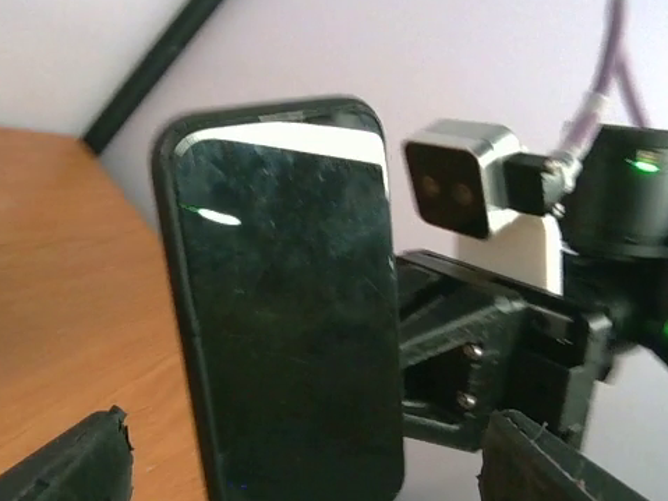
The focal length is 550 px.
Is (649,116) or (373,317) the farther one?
(649,116)

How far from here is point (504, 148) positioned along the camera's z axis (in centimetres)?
20.9

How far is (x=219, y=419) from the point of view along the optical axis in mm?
153

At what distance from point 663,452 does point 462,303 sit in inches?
23.17

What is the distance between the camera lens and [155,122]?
0.797m

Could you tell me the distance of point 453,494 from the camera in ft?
2.363

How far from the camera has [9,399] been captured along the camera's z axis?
0.412m

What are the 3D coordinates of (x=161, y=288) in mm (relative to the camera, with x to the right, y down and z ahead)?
(-220, 48, 680)

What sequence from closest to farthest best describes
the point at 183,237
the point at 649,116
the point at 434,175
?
the point at 183,237
the point at 434,175
the point at 649,116

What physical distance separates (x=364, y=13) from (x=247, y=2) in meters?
0.169

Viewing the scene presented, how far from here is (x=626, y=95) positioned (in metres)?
0.633

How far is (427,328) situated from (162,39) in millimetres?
702

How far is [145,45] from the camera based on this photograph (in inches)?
29.51

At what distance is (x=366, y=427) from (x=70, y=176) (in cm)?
65.0

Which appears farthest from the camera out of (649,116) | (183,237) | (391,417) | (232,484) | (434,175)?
(649,116)

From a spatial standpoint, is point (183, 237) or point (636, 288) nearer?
point (183, 237)

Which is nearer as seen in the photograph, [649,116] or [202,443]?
[202,443]

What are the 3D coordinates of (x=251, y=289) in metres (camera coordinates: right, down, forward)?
(-0.023, 0.011, 0.150)

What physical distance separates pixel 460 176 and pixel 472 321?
57 mm

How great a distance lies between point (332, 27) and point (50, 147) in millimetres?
413

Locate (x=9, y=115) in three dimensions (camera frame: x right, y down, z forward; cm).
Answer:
(-41.2, -17.2, 66.0)

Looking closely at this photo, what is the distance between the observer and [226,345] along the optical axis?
0.149 meters

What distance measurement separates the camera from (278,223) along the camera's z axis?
0.492 feet
